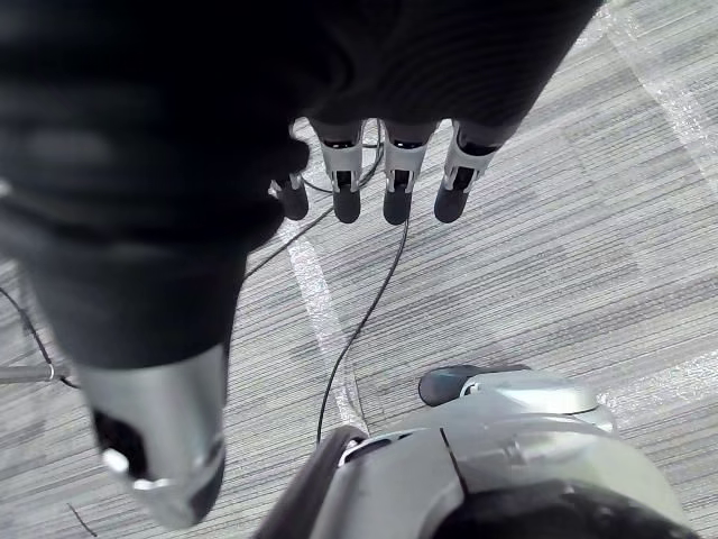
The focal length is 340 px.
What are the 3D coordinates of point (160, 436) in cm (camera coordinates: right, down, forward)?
(-3.7, 3.0, 6.6)

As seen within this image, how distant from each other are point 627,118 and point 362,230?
0.476 meters

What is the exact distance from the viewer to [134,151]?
0.149ft

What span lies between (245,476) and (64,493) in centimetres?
49.5

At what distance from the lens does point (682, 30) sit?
21.72 inches

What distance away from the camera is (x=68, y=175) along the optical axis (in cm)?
4.5

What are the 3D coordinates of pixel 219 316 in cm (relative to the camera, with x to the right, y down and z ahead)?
(-2.4, 0.6, 6.3)

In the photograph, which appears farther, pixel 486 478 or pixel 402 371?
pixel 402 371

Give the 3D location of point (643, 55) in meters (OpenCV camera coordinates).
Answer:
(0.499, -0.386, 0.563)

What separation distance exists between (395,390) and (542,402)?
0.363 metres

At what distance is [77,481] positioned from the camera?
76.7cm

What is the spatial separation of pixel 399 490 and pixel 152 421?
87mm

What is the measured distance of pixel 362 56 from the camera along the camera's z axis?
0.065m

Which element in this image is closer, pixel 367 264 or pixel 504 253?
pixel 504 253

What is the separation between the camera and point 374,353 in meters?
0.609

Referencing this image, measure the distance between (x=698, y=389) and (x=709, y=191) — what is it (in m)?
0.301

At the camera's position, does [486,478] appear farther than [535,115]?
No

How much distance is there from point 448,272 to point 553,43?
541 millimetres

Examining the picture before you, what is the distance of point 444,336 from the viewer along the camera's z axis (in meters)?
0.580

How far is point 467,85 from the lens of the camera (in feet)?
0.255

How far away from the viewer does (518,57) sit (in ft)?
0.233
